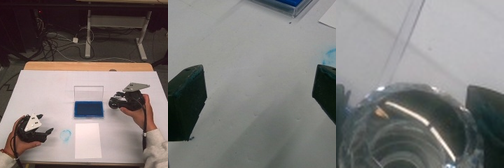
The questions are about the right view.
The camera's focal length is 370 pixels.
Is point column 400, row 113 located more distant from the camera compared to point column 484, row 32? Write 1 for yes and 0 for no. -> 0
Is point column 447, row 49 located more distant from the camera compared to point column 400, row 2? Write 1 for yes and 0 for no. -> 1
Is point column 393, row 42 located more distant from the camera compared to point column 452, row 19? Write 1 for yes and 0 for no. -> 0
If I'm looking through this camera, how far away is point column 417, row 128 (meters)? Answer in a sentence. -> The depth is 0.087 m.
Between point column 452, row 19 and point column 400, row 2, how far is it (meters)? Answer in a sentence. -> That's roughly 0.117 m.
